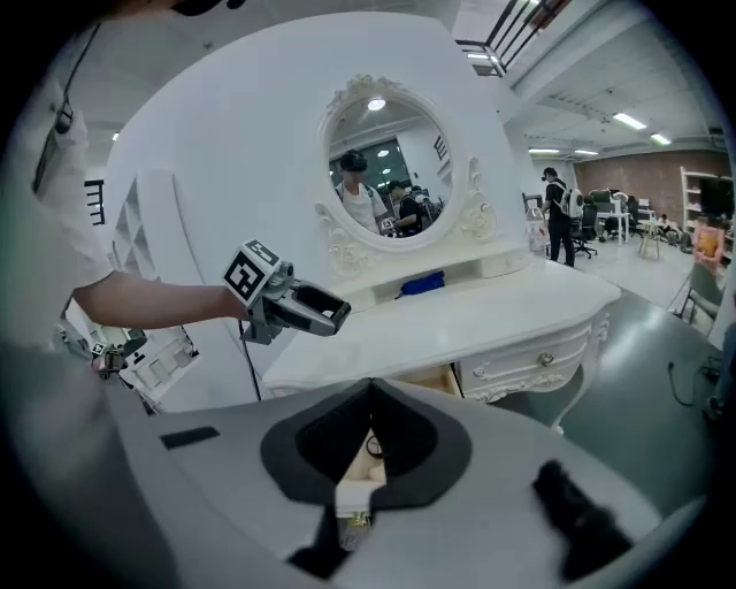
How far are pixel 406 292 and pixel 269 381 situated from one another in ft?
1.685

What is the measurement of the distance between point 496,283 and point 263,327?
0.612m

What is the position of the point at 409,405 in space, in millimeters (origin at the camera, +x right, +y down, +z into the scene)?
(17, 50, 69)

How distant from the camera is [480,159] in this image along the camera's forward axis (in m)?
0.481

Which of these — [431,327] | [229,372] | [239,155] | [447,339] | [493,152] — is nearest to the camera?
[447,339]

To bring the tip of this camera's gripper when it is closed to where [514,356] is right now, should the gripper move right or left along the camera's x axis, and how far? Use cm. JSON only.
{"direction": "right", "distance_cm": 31.8}

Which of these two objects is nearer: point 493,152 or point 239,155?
point 493,152

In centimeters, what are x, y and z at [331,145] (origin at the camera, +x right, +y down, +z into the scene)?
(-15.7, -58.8, 55.3)

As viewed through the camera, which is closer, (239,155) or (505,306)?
(505,306)

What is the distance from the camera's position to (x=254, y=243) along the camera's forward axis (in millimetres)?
234

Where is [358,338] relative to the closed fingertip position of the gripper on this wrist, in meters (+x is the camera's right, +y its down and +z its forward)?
(-0.029, 0.065, 0.346)

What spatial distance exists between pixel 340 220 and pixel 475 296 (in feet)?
1.714

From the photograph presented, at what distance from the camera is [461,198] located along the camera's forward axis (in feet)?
1.772

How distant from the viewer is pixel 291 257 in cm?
71.8

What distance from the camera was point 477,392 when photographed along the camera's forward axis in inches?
14.06

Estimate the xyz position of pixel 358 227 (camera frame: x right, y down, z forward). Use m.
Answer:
(-0.050, -0.248, 0.615)

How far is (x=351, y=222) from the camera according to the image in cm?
61.1

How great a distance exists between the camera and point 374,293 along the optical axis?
0.610 metres

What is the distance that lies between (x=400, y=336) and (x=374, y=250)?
366mm

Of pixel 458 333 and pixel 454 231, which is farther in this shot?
pixel 454 231

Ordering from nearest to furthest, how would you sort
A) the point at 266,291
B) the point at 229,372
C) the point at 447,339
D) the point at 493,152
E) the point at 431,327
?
1. the point at 266,291
2. the point at 447,339
3. the point at 431,327
4. the point at 493,152
5. the point at 229,372

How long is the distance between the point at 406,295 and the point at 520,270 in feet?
1.373

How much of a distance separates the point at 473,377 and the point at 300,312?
38.8 centimetres

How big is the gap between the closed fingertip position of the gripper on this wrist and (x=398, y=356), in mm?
255

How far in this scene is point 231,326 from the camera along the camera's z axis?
2.998ft

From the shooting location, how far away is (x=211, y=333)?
80.6 centimetres

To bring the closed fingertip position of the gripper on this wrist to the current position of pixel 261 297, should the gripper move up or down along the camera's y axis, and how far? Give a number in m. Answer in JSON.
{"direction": "up", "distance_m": 0.049}
